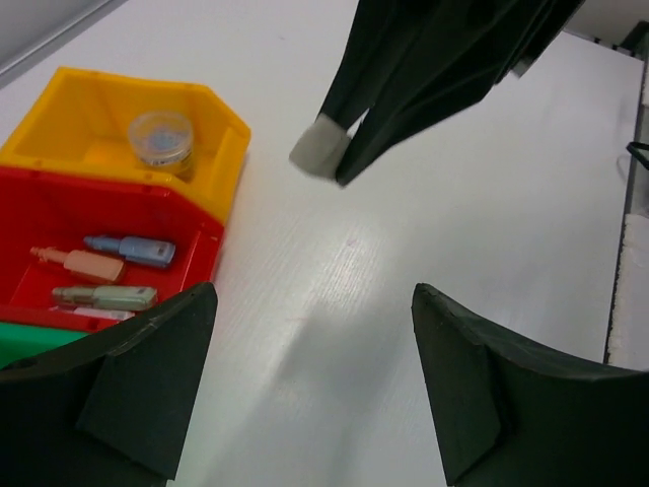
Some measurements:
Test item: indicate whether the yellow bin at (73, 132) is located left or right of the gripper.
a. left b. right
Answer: a.
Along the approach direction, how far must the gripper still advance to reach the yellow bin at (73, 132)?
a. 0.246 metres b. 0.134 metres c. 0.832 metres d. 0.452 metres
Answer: a.
